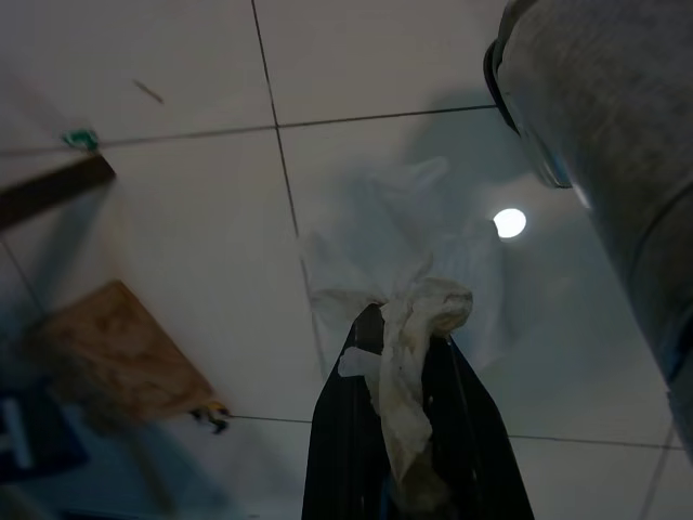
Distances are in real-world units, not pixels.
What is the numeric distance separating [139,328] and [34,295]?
0.784ft

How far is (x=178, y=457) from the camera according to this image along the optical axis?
985 mm

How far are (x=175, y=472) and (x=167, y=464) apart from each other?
1.20 inches

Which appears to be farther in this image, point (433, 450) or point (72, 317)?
point (72, 317)

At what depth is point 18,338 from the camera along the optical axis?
36.13 inches

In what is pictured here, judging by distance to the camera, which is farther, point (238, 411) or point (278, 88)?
point (238, 411)

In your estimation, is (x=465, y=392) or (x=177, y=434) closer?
(x=465, y=392)

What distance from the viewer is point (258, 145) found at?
2.186 feet

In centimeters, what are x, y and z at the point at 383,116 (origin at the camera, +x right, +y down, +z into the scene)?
(4.3, -18.8, 58.5)

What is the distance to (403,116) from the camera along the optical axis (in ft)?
1.886

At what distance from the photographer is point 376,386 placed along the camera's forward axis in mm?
74

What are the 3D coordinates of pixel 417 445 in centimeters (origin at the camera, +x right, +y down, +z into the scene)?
(1.0, 2.8, 6.7)

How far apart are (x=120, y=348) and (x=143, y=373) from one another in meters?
0.068

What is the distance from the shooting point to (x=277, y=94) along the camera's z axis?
1.982 ft

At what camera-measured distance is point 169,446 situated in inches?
38.31

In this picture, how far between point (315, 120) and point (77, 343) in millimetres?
679

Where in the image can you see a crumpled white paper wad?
(417, 326)

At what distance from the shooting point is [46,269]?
2.794ft
